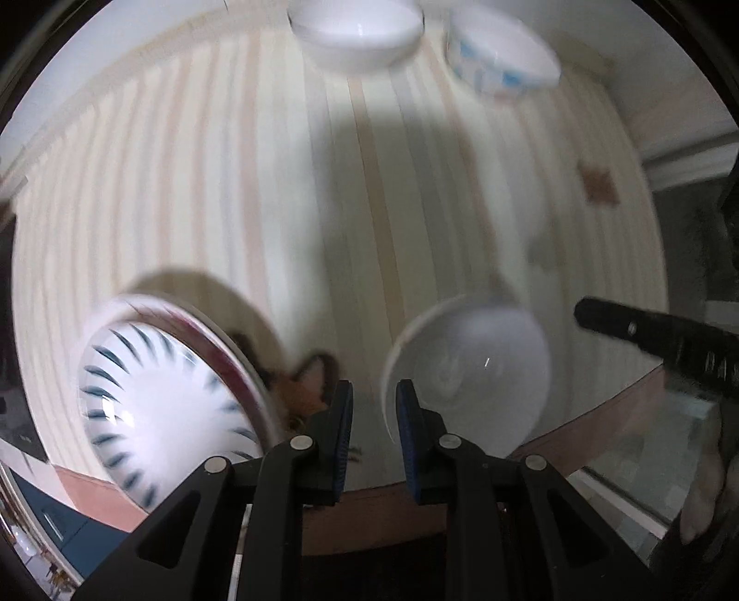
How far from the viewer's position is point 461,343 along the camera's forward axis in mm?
188

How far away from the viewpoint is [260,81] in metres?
0.182

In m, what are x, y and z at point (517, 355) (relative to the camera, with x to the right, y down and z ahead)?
(0.113, 0.032, 0.197)

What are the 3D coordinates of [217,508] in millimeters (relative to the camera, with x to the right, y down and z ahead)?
(-36, 46, 48)

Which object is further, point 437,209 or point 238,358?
point 437,209

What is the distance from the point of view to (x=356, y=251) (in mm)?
200

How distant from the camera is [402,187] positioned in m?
0.201

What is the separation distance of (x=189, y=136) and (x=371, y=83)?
0.559 ft

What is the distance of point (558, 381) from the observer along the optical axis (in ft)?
0.741

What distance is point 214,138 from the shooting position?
18.1cm

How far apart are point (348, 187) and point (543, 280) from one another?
184mm

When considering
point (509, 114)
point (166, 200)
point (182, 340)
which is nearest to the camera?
point (182, 340)

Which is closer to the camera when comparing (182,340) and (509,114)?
(182,340)

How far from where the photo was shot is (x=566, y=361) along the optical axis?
227mm

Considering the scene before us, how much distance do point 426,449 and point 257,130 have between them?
246mm

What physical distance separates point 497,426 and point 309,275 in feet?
0.582

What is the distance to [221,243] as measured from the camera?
7.37 inches
